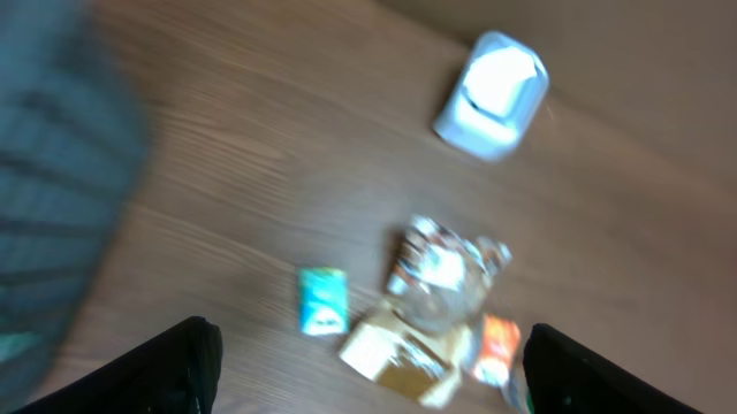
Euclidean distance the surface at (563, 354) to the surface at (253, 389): 423mm.
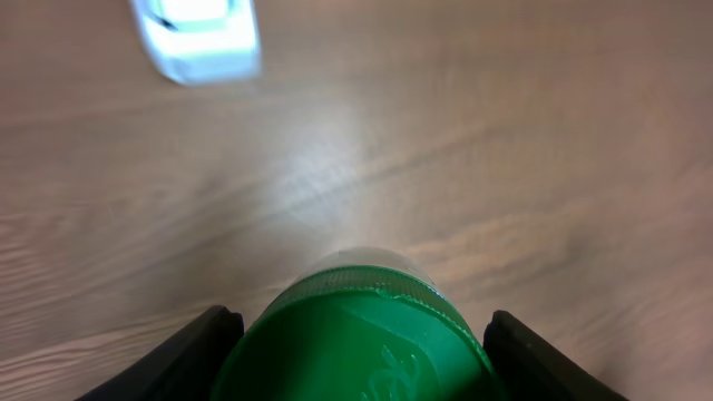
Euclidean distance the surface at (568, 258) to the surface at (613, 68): 283mm.
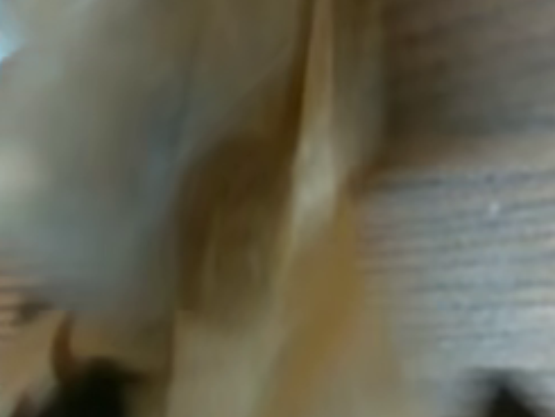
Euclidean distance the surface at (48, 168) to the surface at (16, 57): 28mm.
